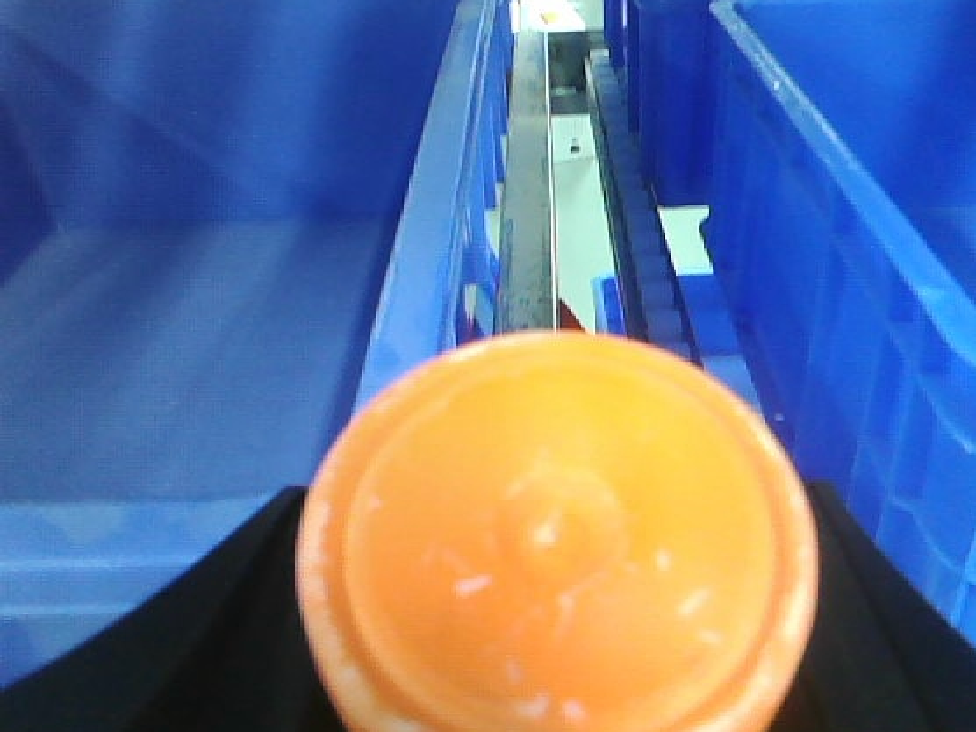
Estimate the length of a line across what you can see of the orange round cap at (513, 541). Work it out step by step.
Physical size ≈ 4.9 cm
Edge pixels: (299, 541), (815, 541)
Size in pixels = 815 - 299 = 516 px
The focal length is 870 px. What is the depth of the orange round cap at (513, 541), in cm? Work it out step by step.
Depth = focal length · physical size / size in pixels = 870 · 4.9 / 516 = 8.3 cm
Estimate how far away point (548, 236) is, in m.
0.593
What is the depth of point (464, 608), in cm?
7.7
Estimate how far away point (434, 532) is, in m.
0.082
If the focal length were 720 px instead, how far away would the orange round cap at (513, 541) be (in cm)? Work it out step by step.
Depth = focal length · physical size / size in pixels = 720 · 4.9 / 516 = 6.8 cm
